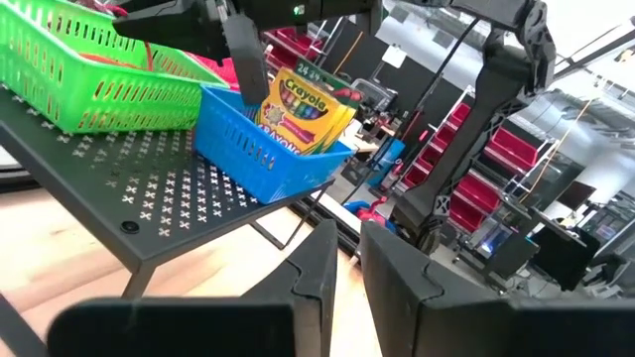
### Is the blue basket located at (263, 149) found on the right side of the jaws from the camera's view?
no

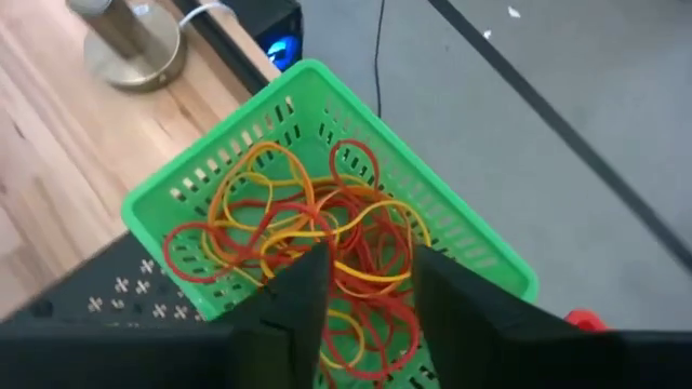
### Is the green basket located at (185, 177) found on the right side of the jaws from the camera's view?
no

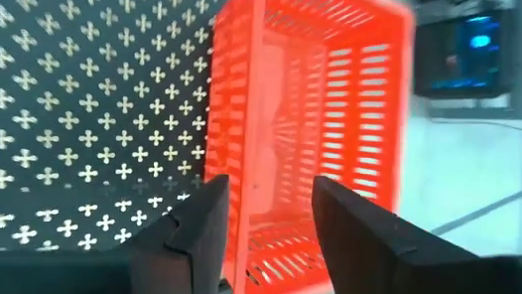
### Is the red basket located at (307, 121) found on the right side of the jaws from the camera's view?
yes

